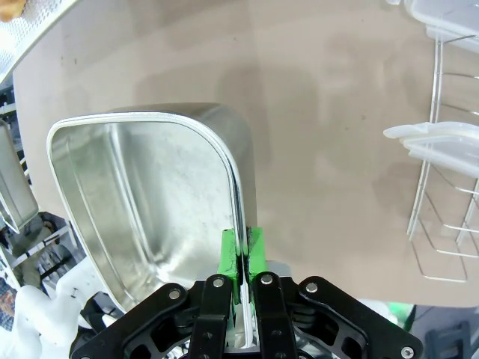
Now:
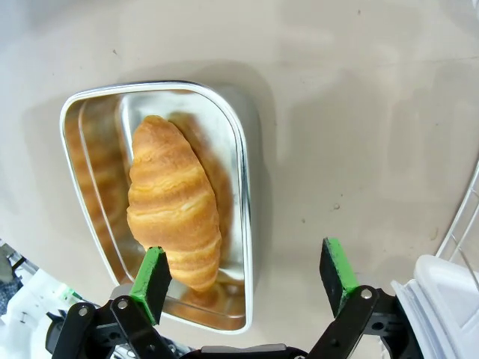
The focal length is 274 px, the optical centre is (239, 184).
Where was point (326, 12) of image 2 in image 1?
[347, 21]
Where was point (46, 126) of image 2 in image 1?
[166, 88]
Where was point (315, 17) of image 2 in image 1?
[342, 23]
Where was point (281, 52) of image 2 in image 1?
[328, 40]
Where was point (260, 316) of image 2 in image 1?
[319, 219]
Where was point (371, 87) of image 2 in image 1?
[370, 53]
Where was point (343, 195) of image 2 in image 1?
[364, 110]
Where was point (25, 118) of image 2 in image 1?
[143, 85]
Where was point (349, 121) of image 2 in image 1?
[362, 70]
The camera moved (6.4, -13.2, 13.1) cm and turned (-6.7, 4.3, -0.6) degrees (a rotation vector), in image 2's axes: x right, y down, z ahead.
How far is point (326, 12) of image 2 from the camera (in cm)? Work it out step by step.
Match in image 1: (347, 21)
Lens distortion: too large to triangulate
Depth by eye ≈ 12.2 cm
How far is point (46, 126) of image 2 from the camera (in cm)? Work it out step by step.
Match in image 1: (166, 88)
Lens distortion: too large to triangulate
Depth by eye ≈ 23.3 cm
